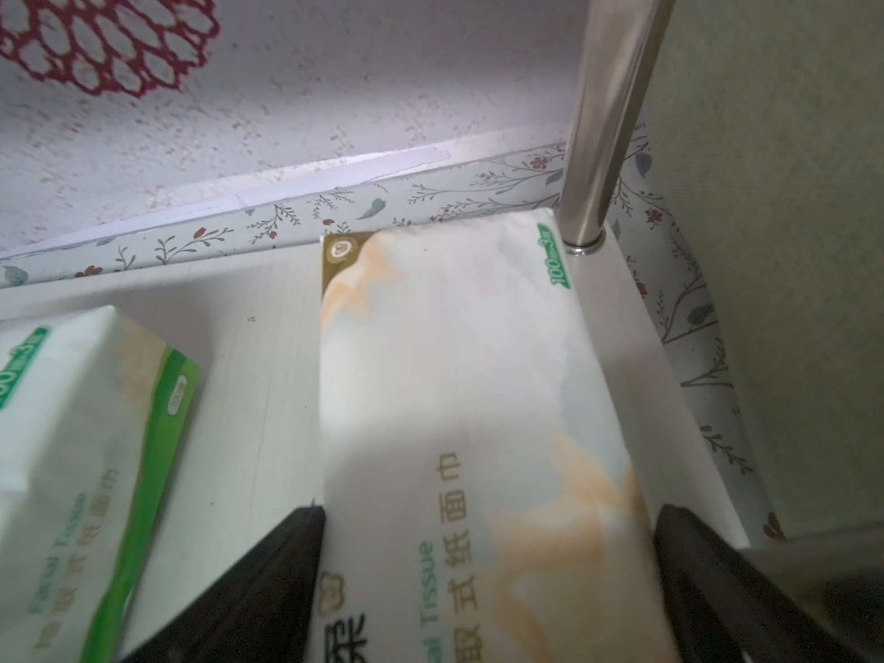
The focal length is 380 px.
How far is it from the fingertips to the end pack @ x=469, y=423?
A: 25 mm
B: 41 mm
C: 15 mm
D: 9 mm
A
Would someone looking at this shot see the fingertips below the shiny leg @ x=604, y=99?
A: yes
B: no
A
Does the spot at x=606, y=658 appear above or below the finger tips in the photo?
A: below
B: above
A
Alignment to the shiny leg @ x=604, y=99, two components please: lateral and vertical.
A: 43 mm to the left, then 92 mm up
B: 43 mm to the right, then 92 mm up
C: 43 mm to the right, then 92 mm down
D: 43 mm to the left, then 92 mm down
B
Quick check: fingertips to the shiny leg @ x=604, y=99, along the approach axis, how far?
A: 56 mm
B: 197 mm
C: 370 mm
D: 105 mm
D
